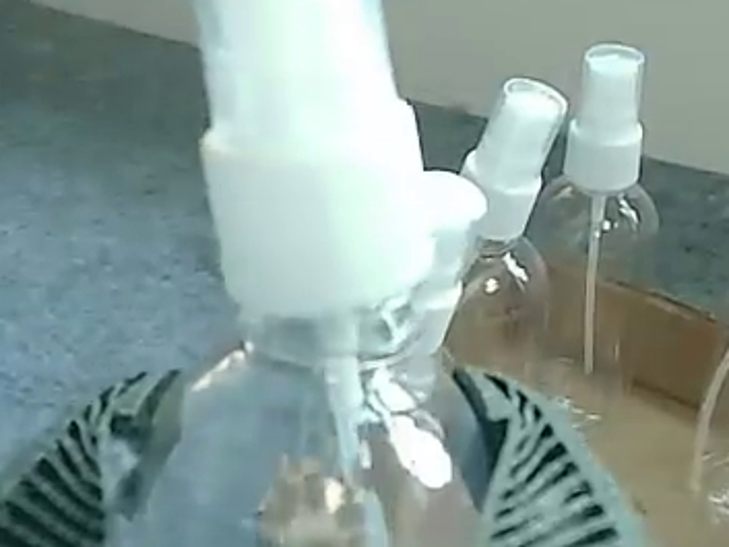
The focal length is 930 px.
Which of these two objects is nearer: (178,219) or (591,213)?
(591,213)

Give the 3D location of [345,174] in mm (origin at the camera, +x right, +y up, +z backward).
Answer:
(-2, 10, -89)

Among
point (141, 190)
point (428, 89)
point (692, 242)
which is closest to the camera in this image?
point (692, 242)

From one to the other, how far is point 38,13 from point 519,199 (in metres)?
0.54

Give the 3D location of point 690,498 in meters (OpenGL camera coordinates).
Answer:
(0.108, -0.074, -0.318)

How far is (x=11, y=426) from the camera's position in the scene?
349 millimetres

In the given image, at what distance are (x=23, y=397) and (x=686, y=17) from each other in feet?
1.13

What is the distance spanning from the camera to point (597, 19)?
0.47 metres

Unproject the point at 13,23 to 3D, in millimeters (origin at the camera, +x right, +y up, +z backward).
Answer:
(-255, 181, -662)

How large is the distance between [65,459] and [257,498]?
21 millimetres

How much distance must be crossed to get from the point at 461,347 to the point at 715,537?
0.10m

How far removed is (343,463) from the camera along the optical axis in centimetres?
9.9

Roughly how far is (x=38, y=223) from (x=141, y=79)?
163 millimetres

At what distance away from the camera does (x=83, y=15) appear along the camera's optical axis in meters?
0.67

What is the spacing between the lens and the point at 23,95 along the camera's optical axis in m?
0.57

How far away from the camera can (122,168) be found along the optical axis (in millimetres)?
498

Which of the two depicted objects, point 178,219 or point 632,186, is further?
point 178,219

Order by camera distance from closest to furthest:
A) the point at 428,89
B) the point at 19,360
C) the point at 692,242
the point at 19,360, the point at 692,242, the point at 428,89

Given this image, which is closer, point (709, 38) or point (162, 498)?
point (162, 498)

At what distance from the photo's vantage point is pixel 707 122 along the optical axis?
18.44 inches

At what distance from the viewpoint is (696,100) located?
464mm

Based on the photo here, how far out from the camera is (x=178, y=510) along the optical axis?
10.1cm
